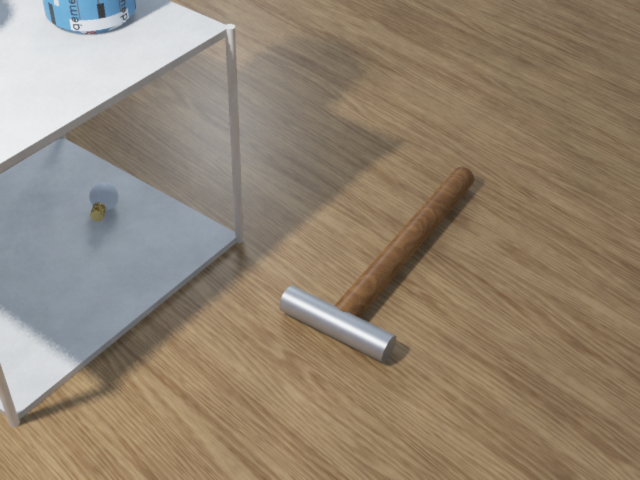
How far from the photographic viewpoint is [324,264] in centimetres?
91.0

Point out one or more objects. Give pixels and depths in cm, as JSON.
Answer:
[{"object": "bulb", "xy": [102, 199], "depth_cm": 92.7}]

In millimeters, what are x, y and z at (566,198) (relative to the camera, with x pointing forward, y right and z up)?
(995, 268, 45)

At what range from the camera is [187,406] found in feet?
2.553

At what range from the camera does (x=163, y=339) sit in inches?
32.77

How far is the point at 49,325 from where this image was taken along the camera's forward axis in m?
0.831

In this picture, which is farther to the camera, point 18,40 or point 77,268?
point 77,268

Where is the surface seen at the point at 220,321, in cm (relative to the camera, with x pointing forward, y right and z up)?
(85.0, -9.3, -7.6)

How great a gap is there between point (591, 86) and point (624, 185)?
0.198 meters

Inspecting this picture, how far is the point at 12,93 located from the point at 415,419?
1.368 feet

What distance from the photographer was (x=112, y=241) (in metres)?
0.915

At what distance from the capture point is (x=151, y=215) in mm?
946

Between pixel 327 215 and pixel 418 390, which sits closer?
pixel 418 390

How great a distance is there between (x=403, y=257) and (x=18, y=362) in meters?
0.369

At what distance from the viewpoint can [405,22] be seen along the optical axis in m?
1.266

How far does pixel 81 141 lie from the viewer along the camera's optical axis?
41.23 inches

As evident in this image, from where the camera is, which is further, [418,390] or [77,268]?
[77,268]

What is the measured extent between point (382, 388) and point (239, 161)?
9.84 inches
